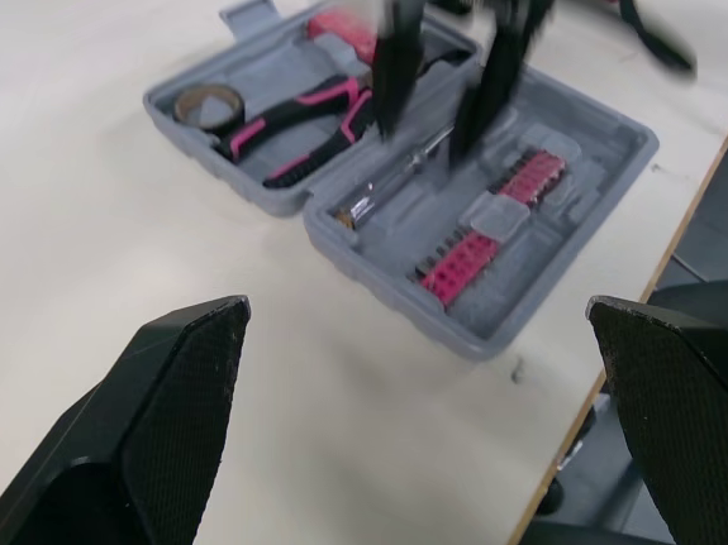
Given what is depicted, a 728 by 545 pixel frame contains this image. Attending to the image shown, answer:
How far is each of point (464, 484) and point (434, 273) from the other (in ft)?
0.313

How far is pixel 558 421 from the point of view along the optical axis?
21.6cm

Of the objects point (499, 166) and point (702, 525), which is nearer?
point (702, 525)

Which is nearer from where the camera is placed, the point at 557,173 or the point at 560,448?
the point at 560,448

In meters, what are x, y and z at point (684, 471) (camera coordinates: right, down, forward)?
(0.047, 0.029, 0.071)

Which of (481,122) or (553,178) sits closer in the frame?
(481,122)

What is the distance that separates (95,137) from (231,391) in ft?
0.875

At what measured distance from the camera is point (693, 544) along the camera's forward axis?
0.068 metres

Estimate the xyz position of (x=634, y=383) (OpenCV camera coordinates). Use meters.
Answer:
(0.048, 0.020, 0.085)

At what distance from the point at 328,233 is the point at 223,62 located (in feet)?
0.519

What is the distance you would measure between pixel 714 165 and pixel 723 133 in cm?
3.2

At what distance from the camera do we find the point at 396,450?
0.674 feet

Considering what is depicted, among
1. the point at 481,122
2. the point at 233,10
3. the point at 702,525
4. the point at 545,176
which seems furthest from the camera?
the point at 233,10

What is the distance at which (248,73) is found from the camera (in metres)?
0.327

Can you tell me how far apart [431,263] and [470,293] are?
2.5 centimetres

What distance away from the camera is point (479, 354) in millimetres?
216

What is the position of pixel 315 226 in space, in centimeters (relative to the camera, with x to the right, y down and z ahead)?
(-2.3, -2.3, 24.9)

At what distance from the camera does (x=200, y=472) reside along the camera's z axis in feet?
0.249

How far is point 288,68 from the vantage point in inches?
13.02

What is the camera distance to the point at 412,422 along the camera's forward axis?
0.212m

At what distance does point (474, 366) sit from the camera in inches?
8.96

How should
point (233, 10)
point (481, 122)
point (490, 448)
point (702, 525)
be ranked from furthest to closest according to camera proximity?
point (233, 10) → point (481, 122) → point (490, 448) → point (702, 525)

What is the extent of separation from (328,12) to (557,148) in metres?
0.193
